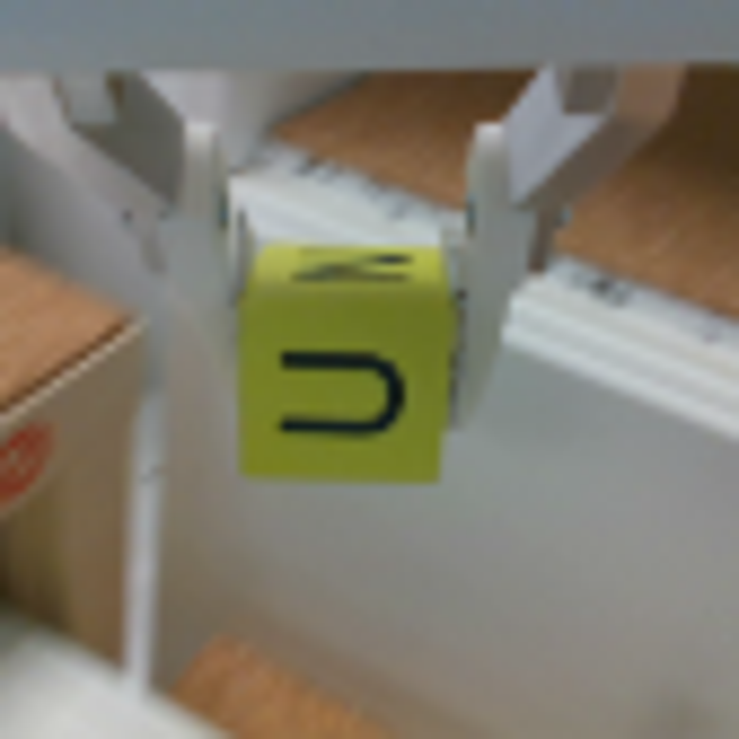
Estimate the camera's range to the spot at <21, 646>. Roughly is fine. Write numbers in words.
Answer:
Thirteen inches
Estimate the camera's range to the spot at <629, 708>. Roughly is fine. Write numbers in words.
Answer:
Fourteen inches
Estimate the camera's range to the spot at <285, 620>. Roughly is fine. Write numbers in words.
Answer:
Seventeen inches
Estimate the camera's range to the spot at <180, 417>. Roughly is fine. Write numbers in words.
Answer:
Fifteen inches
Estimate the camera's range to the spot at <409, 620>. Roughly is fine. Write numbers in words.
Answer:
Sixteen inches
